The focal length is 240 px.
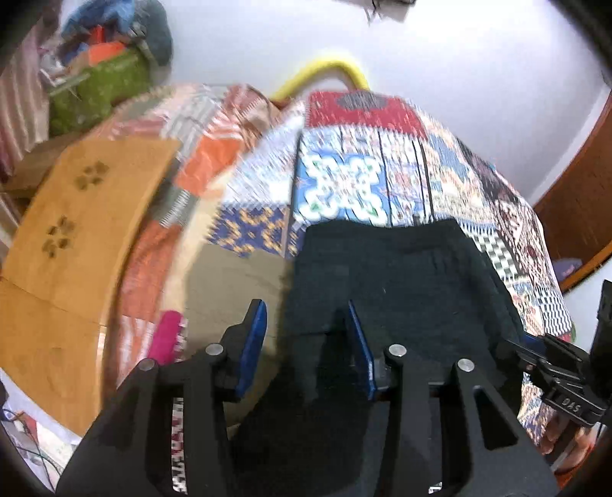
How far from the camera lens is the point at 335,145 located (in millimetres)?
347

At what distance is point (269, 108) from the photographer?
55.6 centimetres

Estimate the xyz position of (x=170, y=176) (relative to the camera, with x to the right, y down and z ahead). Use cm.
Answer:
(-28.3, -14.6, 41.5)

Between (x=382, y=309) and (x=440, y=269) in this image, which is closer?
(x=382, y=309)

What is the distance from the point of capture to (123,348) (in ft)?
0.72

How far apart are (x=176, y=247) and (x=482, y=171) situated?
0.67m

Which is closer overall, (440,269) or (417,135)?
(440,269)

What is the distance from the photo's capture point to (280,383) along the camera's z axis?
0.12 meters

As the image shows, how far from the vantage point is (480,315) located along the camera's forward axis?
0.469ft

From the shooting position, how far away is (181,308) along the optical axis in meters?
0.21

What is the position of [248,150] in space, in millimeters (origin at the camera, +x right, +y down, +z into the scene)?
(-141, -233, 521)

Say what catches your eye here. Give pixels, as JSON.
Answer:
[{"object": "wooden board", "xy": [73, 237]}]

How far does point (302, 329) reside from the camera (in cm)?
13.1

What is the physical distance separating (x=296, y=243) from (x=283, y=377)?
0.18m

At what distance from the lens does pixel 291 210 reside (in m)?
0.30

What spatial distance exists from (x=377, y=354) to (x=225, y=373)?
51 millimetres

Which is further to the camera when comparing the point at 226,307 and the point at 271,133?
the point at 271,133

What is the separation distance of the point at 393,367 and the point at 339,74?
4.113ft
